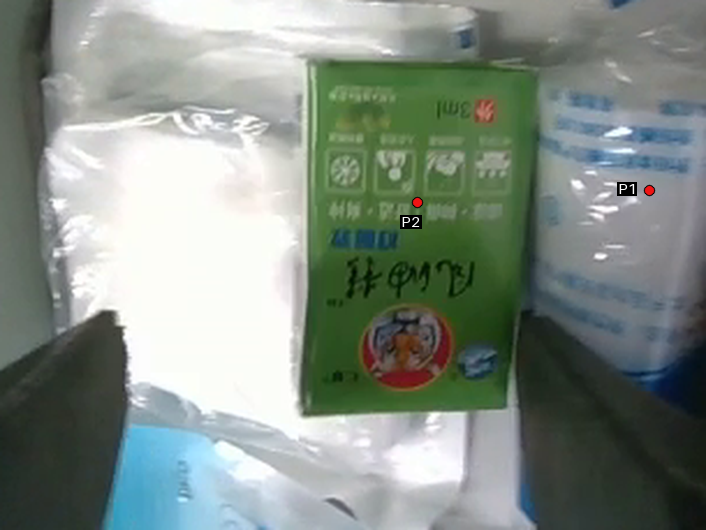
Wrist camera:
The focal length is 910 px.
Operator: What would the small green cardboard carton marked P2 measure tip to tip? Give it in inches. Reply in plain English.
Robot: I'd guess 2.2 in.
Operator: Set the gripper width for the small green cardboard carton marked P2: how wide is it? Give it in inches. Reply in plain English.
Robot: That'd be about 1.3 in.
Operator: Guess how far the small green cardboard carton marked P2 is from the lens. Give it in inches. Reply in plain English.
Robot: Roughly 5.5 in from the viewpoint.
